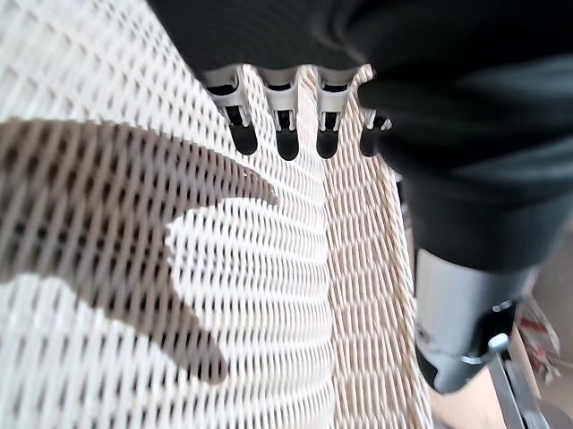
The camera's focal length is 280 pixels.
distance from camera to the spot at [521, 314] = 0.64 metres.
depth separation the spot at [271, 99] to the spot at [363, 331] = 0.09 metres.
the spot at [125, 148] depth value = 0.11 metres.
